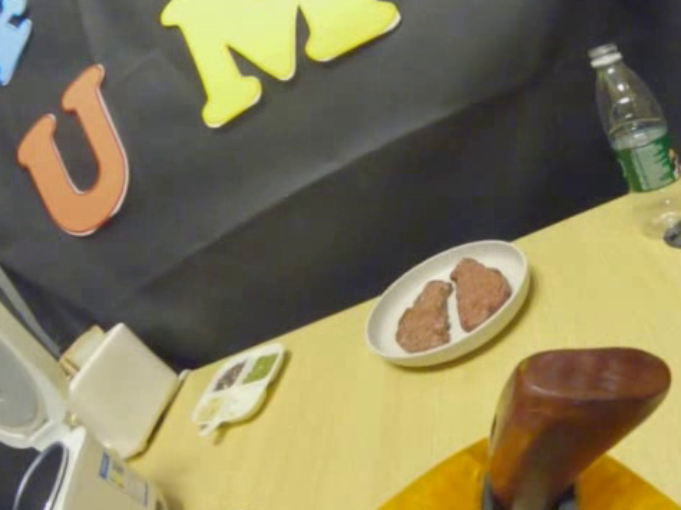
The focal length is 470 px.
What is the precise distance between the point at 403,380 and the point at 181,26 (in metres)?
0.744

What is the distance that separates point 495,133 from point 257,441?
22.00 inches

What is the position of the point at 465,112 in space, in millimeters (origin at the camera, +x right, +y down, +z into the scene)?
(166, -232, 615)

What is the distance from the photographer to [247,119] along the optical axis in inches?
28.43

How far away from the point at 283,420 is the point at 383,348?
16.0 cm

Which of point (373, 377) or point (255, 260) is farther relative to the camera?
point (255, 260)

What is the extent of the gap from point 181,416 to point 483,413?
560 millimetres

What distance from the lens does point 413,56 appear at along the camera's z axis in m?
0.611

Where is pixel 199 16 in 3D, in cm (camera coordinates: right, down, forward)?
(-29.4, -45.1, 68.7)

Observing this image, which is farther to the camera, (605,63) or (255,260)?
(255,260)

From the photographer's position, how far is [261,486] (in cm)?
42.1

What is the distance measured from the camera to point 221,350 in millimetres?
871

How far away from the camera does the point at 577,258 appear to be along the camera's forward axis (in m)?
0.442

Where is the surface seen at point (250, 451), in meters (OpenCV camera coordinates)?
(-0.125, 0.249, 0.490)

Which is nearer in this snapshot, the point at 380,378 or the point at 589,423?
the point at 589,423

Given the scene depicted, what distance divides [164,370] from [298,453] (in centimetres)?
47.2

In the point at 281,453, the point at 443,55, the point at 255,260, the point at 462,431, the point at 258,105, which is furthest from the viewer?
the point at 255,260

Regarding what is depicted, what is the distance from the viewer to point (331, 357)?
57.1 cm

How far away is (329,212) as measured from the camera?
0.730 m

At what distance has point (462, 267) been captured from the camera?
54.7cm

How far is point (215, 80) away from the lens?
718 mm

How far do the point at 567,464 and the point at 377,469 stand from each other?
0.313m

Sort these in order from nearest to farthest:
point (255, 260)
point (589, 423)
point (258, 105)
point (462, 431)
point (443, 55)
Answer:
point (589, 423)
point (462, 431)
point (443, 55)
point (258, 105)
point (255, 260)
